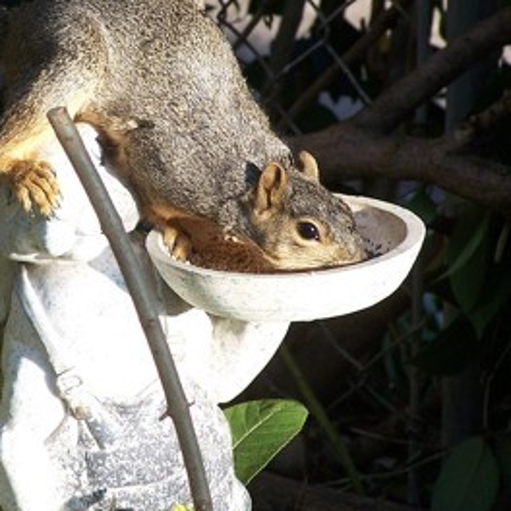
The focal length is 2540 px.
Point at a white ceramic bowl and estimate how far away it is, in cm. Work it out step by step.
Pixel: (304, 285)
Endpoints: (180, 297), (419, 252)
Span in the image = sqrt((419 - 180)**2 + (297 - 252)**2) = 243 px
True span ~ 11.1 cm
Distance from the camera = focal length * true span / span in the image = 2540 * 11.1 / 243 = 116.0 cm
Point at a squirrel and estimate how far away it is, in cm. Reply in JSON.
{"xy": [101, 84], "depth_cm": 124.7}
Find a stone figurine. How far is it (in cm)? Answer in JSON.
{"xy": [101, 440], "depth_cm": 123.5}
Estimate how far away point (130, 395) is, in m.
1.24
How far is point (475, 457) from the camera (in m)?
1.64
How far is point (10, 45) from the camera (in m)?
1.32
